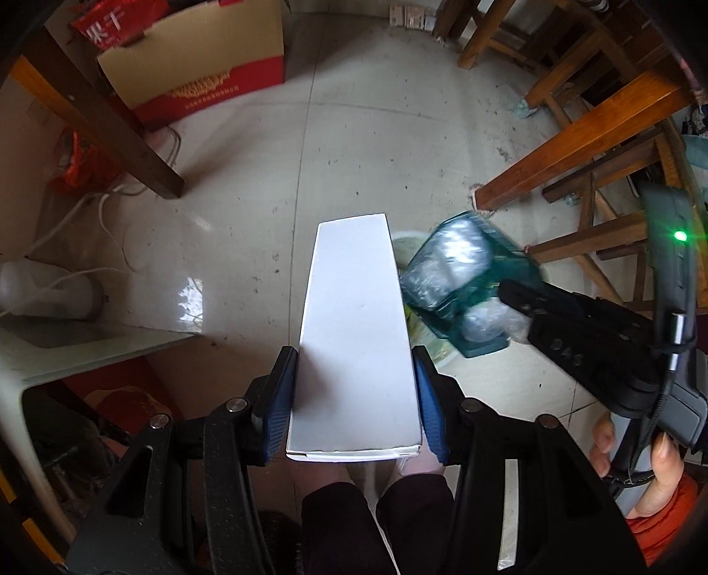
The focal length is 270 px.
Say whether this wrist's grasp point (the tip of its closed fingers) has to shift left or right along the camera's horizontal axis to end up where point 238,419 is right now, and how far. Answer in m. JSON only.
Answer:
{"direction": "left", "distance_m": 0.034}

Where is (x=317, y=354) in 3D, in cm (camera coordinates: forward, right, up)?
(12.0, -1.7, -3.1)

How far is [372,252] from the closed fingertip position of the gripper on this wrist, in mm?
62

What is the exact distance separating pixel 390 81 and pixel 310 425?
74.7 cm

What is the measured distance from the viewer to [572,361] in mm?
90

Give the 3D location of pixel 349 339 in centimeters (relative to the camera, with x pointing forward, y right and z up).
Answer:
(12.2, -0.2, -2.5)

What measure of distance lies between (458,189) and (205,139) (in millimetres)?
581

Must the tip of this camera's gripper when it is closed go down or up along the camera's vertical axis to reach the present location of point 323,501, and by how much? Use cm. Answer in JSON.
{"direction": "down", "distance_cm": 32.8}

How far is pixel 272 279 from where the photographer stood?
0.48 m

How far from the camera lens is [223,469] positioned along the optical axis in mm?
49

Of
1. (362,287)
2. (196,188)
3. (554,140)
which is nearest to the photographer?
(362,287)

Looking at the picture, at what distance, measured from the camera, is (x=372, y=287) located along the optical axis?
141mm

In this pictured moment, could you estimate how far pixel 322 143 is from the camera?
51.6 cm

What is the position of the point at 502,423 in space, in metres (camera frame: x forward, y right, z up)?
(0.064, 0.044, -0.041)

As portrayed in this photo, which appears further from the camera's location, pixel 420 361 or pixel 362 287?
pixel 362 287

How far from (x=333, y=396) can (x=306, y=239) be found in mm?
422

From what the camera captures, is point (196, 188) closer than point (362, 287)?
No

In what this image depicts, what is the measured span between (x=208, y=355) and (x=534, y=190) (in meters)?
0.86

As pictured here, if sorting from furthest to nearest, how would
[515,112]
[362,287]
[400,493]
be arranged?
[515,112]
[400,493]
[362,287]

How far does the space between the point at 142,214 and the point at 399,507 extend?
30.21 inches

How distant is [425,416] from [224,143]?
2.036 feet

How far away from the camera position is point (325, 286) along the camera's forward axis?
0.481 feet

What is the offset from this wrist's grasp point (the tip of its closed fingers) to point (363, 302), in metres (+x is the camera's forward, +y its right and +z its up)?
(0.005, 0.004, 0.026)

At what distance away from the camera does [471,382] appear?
20.36 inches

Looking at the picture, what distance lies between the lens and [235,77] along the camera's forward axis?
16.96 inches

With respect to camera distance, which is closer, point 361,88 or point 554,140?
point 554,140

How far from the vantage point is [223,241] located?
47.5 centimetres
